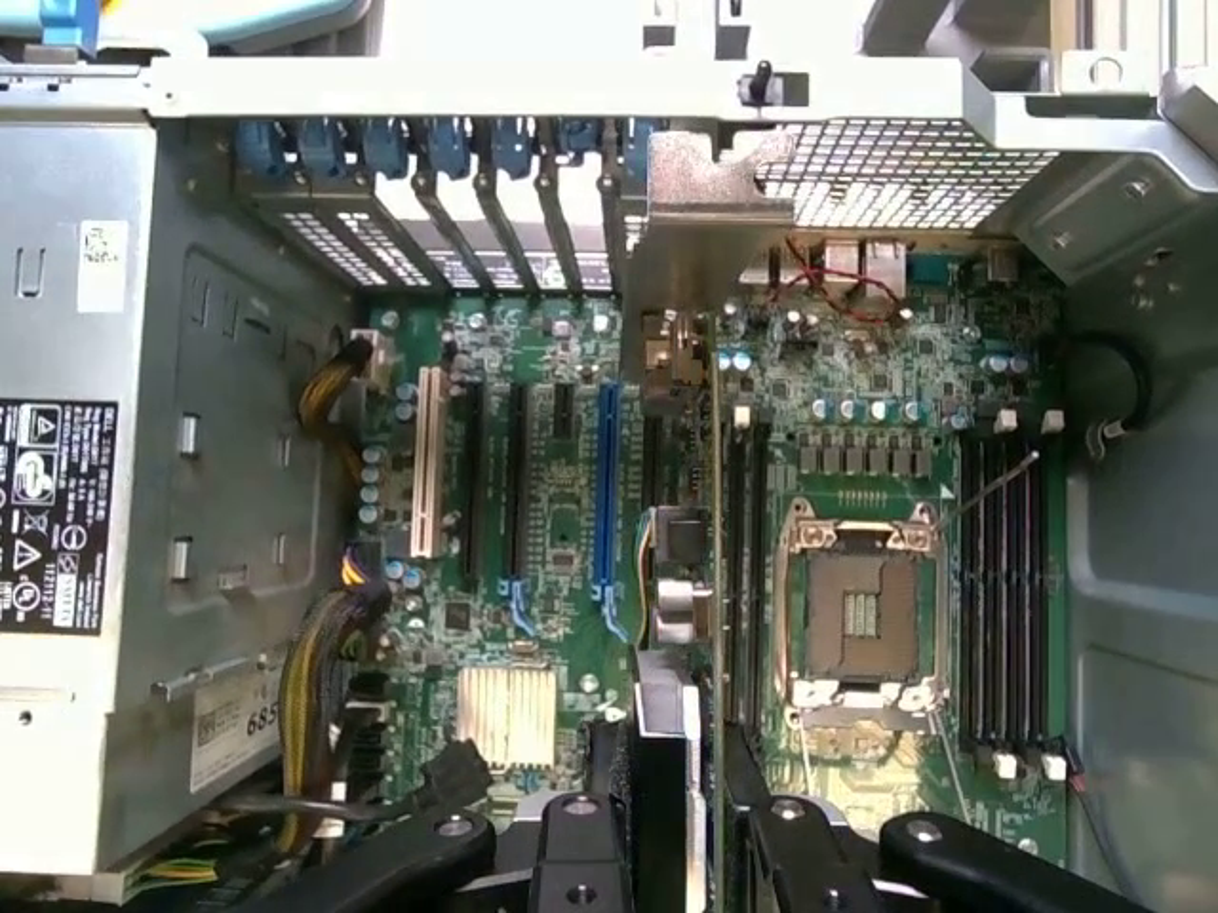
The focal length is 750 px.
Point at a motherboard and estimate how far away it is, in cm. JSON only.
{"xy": [885, 508], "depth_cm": 33.9}
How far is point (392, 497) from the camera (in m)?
0.349
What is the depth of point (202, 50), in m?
0.248
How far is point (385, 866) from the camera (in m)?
0.091
